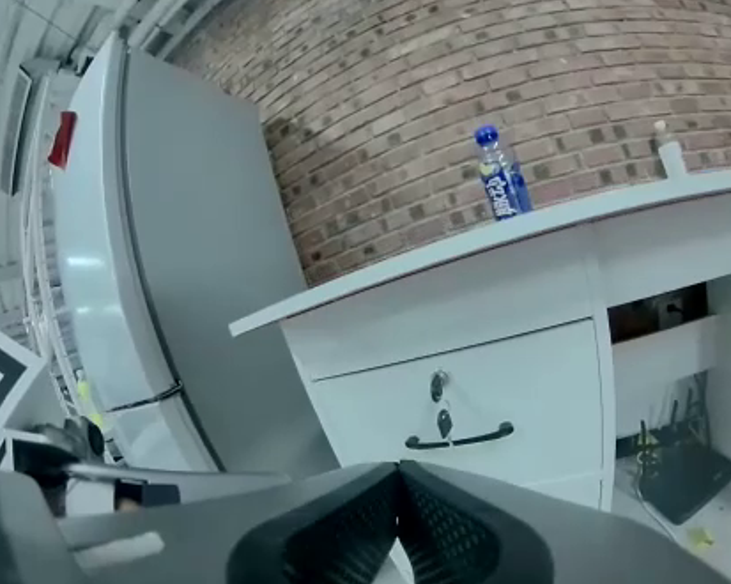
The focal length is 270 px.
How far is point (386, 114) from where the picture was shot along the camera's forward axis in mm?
765

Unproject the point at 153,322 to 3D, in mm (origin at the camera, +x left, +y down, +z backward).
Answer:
(374, 43, -414)

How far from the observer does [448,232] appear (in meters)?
0.733

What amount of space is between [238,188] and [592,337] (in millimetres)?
828

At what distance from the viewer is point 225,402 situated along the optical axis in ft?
1.596

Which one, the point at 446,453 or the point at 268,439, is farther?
the point at 268,439

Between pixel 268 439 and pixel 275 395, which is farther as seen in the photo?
pixel 275 395

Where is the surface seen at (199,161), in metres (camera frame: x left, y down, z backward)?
(0.411, -0.327, -0.600)

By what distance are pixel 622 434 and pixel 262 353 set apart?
1.018 metres

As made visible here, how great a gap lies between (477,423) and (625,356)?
577 millimetres

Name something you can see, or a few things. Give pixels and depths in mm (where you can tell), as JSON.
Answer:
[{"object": "flat black box", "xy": [689, 480]}, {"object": "tall grey cabinet", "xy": [197, 298], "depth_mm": 512}, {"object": "small round lock", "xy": [439, 384], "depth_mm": 228}, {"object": "white counter", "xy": [540, 255], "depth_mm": 197}, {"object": "curved black handle", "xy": [505, 429], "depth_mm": 213}, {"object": "red brick wall", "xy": [540, 30]}]

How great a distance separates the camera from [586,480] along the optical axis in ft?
0.591

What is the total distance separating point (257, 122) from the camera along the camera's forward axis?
0.863 meters

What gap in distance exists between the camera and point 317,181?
88.2 cm

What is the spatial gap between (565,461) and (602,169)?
29.82 inches

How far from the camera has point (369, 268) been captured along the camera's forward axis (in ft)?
0.634

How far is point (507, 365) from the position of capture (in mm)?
217

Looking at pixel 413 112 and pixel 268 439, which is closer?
pixel 268 439
